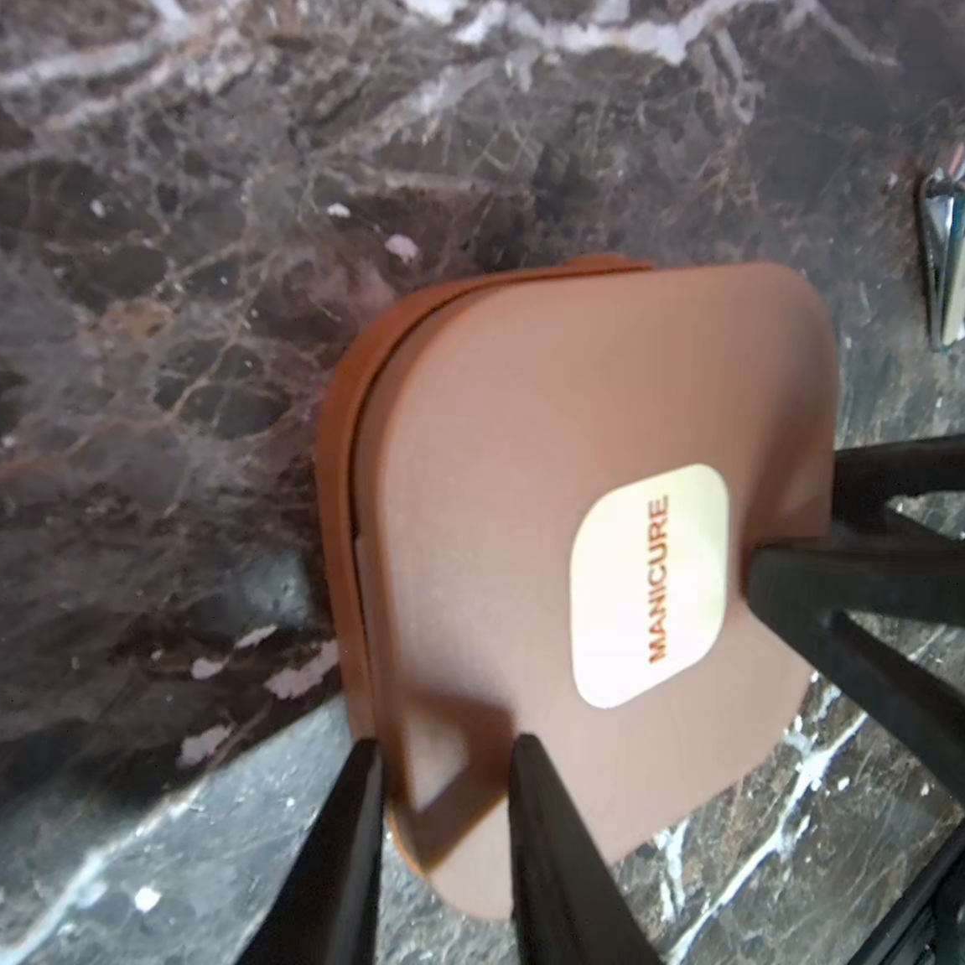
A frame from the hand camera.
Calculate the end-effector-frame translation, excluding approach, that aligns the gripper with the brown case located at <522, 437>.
right by 12 mm; up by 51 mm
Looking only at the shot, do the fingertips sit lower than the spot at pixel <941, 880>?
no
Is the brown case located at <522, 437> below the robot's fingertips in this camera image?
no
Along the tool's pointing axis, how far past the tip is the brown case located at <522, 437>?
14 mm
